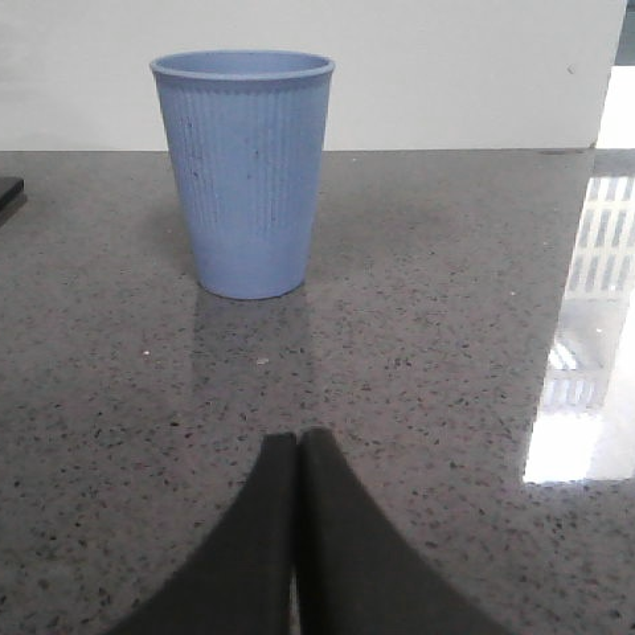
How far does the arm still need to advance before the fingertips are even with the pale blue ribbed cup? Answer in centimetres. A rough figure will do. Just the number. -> 18
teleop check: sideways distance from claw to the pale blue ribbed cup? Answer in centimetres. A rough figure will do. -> 3 to the left
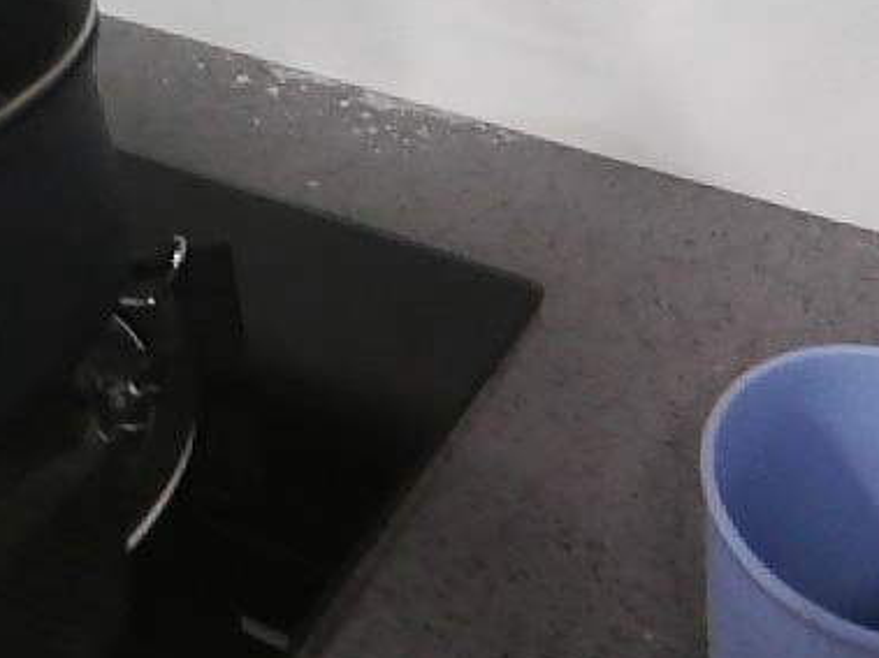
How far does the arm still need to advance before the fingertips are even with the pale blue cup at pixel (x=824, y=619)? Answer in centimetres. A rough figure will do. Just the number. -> 8
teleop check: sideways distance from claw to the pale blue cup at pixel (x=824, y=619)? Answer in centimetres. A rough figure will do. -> 5 to the right
